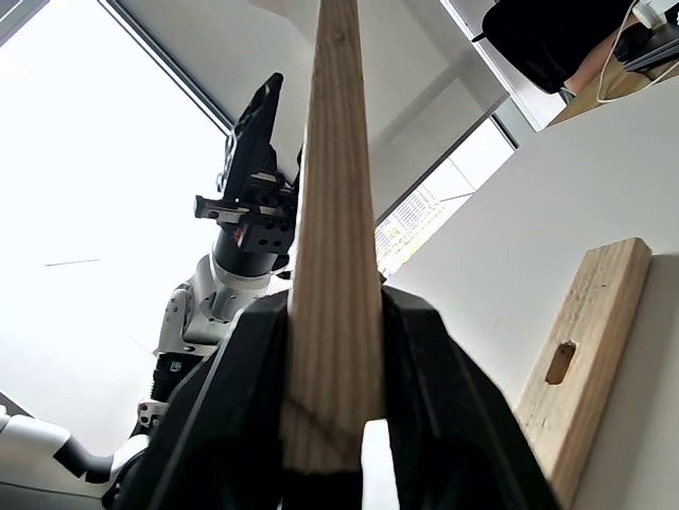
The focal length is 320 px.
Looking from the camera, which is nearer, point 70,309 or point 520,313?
point 520,313

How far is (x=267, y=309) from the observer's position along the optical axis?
0.251ft

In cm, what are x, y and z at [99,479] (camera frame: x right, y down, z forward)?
(-18.6, 15.9, 24.7)

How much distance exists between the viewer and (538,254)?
1.080 ft

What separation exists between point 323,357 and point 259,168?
16.6 cm

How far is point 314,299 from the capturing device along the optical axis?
3.10 inches

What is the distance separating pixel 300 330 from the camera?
0.075 m

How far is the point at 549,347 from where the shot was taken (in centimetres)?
20.7

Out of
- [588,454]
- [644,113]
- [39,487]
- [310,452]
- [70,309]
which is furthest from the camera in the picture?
[70,309]

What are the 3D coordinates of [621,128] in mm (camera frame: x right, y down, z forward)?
(353, -182, 400)

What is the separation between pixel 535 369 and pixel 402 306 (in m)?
0.173

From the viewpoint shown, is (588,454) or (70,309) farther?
(70,309)

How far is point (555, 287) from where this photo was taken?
0.908 feet

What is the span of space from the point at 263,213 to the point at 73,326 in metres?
1.243

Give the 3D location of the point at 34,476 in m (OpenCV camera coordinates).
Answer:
(-0.216, 0.144, 0.222)

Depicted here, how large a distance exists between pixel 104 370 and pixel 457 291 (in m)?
1.168

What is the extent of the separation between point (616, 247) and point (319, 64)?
24.1 cm

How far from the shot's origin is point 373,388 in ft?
0.232

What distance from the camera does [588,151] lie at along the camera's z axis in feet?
1.369

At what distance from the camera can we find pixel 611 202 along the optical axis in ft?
1.008

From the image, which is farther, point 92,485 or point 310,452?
point 92,485

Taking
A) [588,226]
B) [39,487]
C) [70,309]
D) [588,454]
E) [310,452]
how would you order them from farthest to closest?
[70,309], [588,226], [39,487], [588,454], [310,452]

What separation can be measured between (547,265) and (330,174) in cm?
28.9
